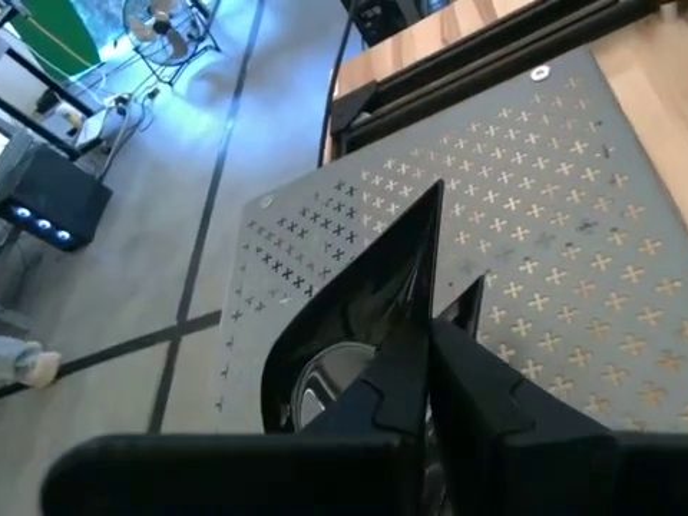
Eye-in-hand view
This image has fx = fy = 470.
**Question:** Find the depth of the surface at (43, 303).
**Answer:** 304.9 cm

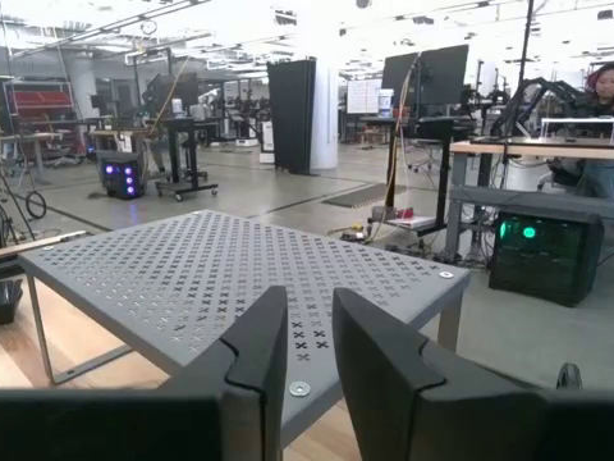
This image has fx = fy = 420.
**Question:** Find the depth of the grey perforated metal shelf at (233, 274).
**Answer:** 30.5 cm

